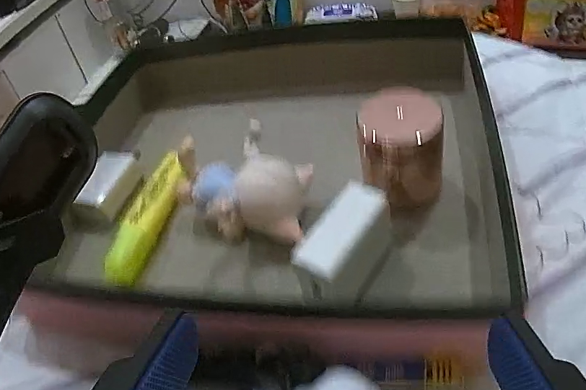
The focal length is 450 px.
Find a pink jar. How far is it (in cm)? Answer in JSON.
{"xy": [403, 155], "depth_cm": 21.7}
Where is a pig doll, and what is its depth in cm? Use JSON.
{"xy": [263, 191], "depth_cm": 22.8}
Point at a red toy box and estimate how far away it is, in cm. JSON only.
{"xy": [566, 11], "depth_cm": 86.8}
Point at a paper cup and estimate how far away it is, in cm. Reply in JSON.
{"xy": [407, 1], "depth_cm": 103.1}
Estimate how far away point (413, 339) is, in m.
0.165
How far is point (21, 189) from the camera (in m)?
0.144
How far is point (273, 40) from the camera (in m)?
0.331
